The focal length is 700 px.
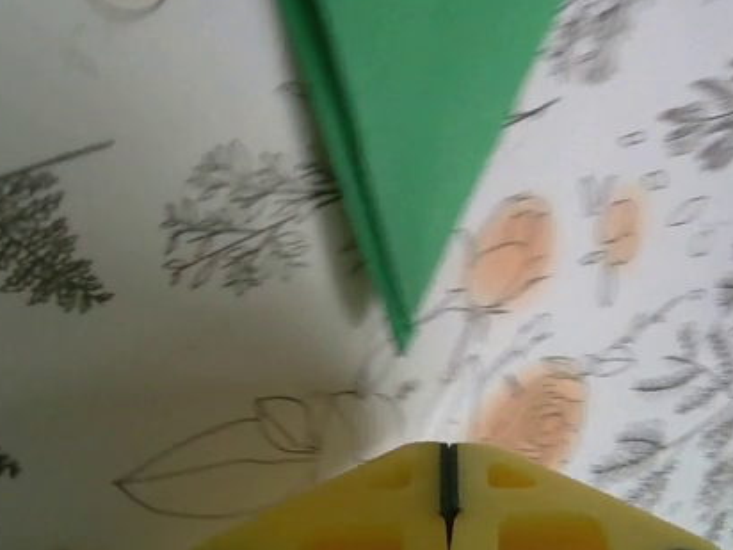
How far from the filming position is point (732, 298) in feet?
0.502

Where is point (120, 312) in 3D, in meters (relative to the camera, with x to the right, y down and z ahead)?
(-0.026, 0.004, 0.076)

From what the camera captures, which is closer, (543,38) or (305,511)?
(305,511)

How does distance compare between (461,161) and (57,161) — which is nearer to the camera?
(57,161)

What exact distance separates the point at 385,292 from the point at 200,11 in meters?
0.041

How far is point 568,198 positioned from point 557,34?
27mm

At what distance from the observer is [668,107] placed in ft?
0.384

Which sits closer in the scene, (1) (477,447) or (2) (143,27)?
(2) (143,27)

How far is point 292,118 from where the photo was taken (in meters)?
0.079

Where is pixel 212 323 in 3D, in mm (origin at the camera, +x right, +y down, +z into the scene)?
(-17, 5, 82)

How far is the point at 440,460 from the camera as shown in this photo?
0.278 feet

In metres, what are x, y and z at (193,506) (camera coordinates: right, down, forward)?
(-0.021, 0.028, 0.089)

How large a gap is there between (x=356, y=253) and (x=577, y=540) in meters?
0.042

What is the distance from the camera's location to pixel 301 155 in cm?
8.1

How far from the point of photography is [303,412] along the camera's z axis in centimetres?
9.4

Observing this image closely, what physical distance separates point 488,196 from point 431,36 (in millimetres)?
26

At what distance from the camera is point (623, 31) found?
0.343ft

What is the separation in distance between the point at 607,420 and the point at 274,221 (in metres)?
0.089

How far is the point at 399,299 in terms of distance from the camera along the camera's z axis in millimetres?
93

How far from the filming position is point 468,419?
114 millimetres

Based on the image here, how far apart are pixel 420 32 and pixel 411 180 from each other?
18mm
